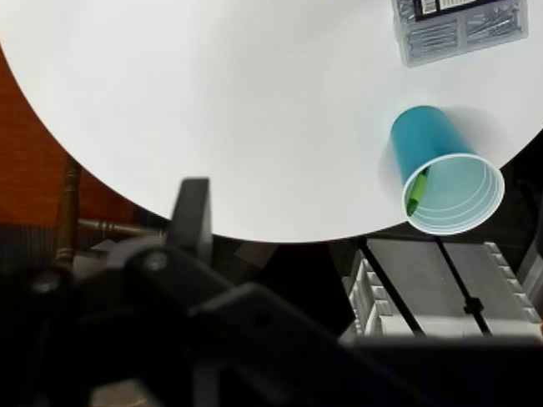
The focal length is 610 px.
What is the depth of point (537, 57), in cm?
61.8
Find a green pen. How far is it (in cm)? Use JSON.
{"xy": [422, 178], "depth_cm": 59.8}
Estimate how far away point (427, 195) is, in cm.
62.8
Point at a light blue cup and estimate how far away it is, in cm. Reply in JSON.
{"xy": [466, 183], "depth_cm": 61.1}
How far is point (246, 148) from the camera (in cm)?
67.2
